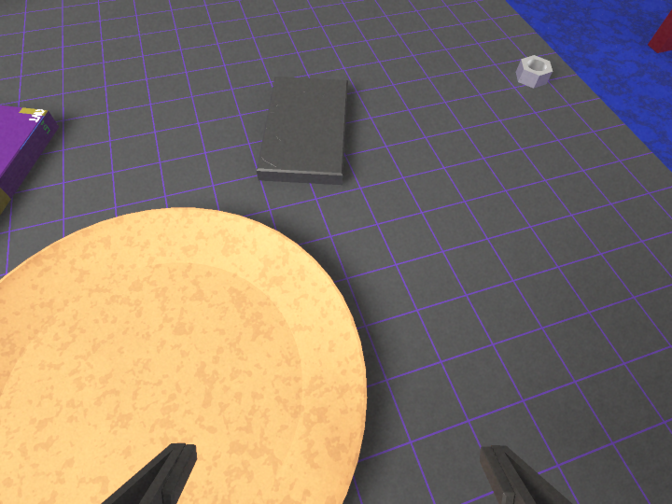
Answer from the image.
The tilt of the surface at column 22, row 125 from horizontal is 0 degrees.
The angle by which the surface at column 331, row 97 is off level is 0 degrees.
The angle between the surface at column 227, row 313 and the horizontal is 0 degrees.
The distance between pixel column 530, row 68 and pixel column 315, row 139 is 13.1 cm.
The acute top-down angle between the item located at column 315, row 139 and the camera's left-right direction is 87 degrees.
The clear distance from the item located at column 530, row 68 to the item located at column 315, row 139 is 9.8 cm.
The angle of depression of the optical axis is 58 degrees.
